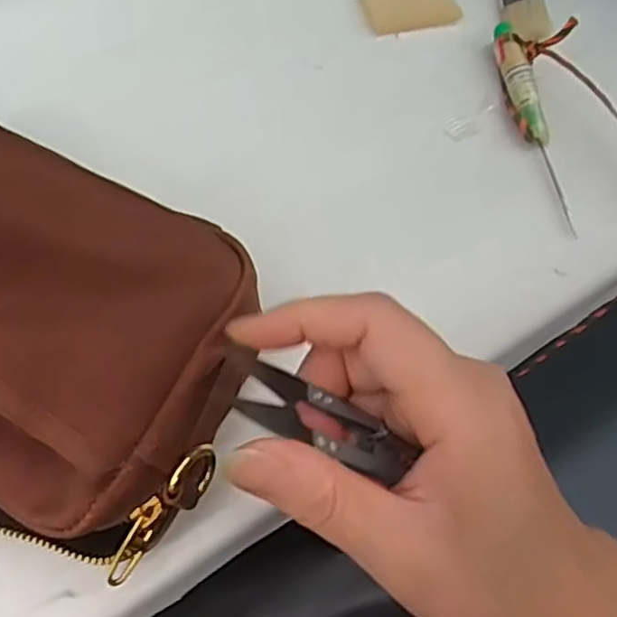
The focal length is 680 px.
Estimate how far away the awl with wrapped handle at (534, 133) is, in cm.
32.4
